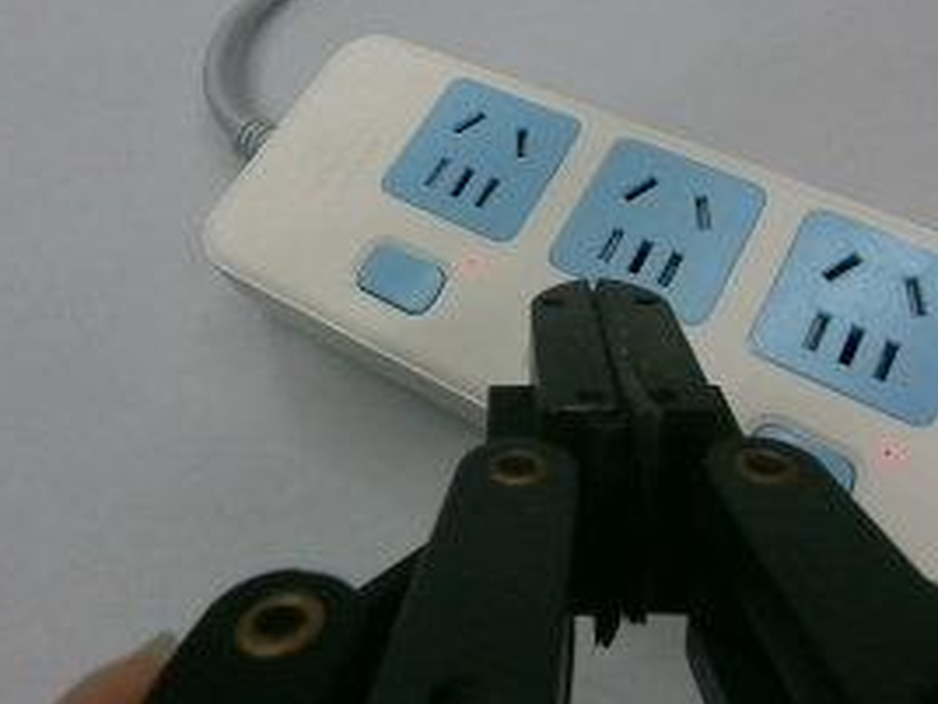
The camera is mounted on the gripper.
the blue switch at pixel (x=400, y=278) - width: 12 mm.
